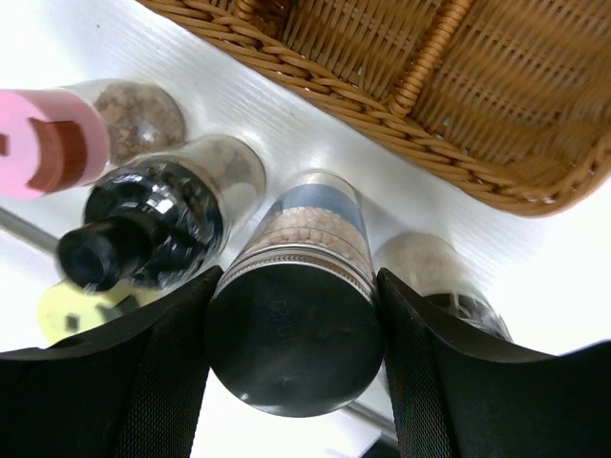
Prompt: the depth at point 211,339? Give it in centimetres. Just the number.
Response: 11.5

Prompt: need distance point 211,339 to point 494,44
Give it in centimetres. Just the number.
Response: 21.7

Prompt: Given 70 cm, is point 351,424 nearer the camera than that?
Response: Yes

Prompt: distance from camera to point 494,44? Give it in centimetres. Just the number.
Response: 21.3

